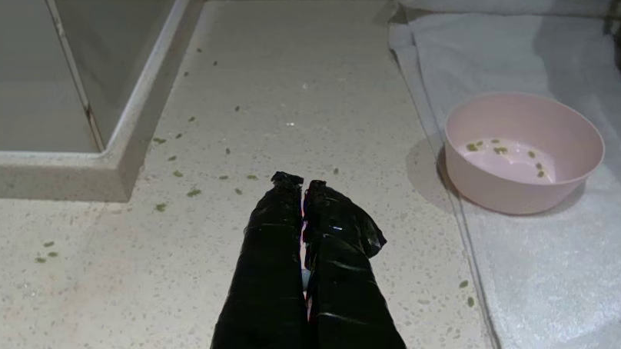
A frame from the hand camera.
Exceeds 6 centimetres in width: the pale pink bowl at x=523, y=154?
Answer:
Yes
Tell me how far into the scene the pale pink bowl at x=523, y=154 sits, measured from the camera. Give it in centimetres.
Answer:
45.2
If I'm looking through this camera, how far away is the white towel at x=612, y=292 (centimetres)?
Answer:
35.5
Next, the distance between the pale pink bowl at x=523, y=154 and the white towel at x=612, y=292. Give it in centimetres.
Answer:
15.1
